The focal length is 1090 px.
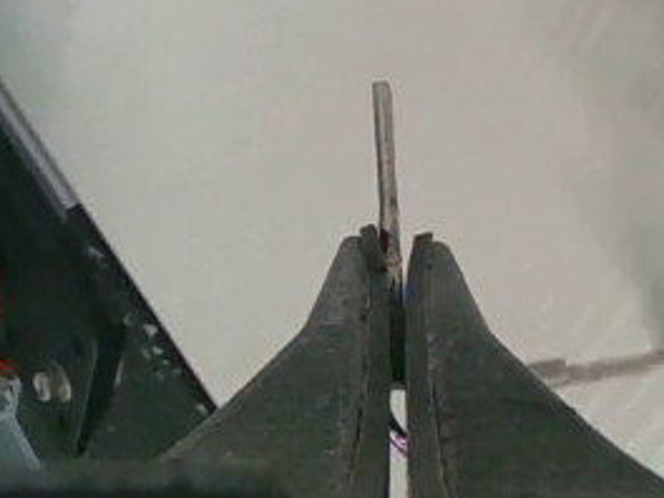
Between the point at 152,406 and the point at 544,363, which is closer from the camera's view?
the point at 544,363

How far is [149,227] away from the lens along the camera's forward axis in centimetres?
30.8

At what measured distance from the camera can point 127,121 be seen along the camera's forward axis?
0.302m

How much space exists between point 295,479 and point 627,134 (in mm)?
108

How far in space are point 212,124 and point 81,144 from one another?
0.078m

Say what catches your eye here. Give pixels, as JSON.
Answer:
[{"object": "key blade", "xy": [383, 149]}]

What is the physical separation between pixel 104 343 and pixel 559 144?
0.192 meters

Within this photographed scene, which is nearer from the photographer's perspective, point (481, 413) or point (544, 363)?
point (481, 413)

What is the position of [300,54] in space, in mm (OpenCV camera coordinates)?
(-6, -42, 229)

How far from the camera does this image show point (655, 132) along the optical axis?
161 mm

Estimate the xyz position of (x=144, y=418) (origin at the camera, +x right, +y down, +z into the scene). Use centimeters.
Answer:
(-5.5, 4.9, 33.5)

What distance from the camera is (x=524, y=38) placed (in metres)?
0.177

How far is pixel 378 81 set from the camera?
0.684 ft

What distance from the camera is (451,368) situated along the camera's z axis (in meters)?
0.098

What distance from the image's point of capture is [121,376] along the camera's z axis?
34.2 cm

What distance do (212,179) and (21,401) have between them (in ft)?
0.573

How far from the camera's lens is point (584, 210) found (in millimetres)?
178

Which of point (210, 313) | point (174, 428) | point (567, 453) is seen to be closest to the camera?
point (567, 453)
